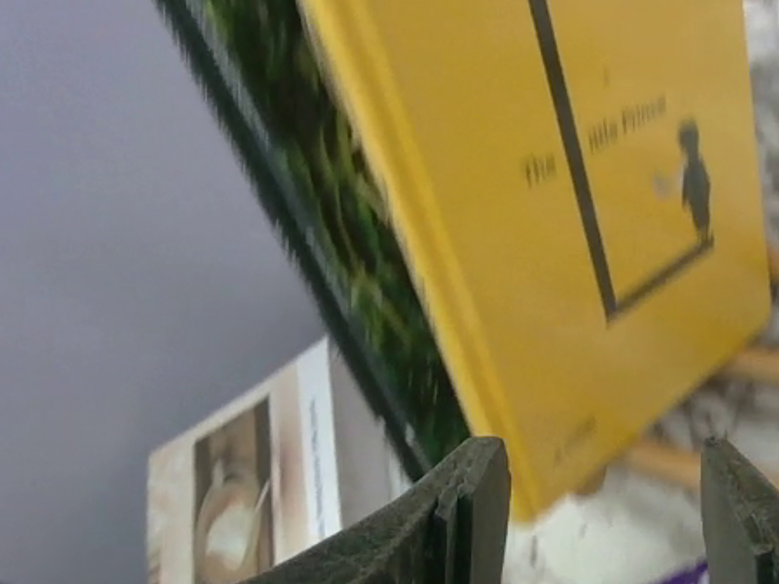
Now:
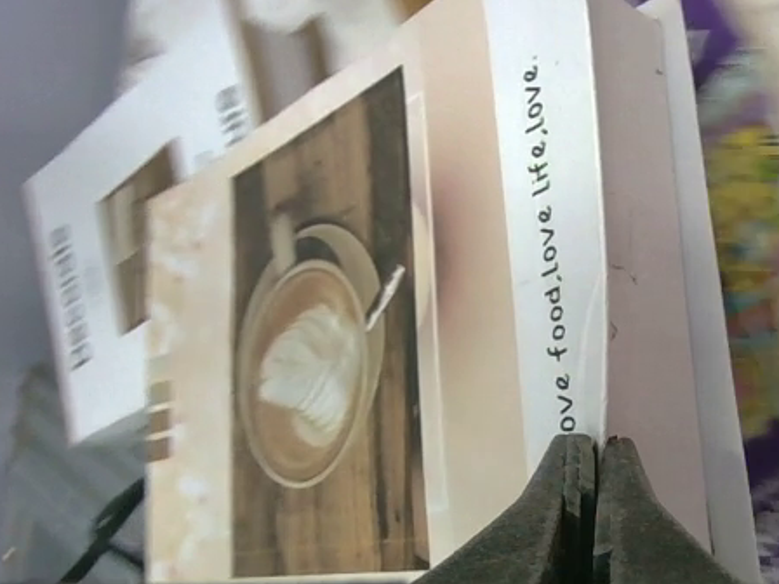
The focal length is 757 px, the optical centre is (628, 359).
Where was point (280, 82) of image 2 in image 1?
hidden
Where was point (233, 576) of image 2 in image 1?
out of view
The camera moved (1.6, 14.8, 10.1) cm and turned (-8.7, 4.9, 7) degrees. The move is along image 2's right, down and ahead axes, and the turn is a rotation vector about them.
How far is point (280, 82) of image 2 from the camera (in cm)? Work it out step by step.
In image 1: hidden, so can't triangulate
Depth by eye ≈ 32.6 cm
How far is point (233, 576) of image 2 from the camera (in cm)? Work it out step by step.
In image 1: out of view, so can't triangulate
Depth by eye ≈ 22.6 cm
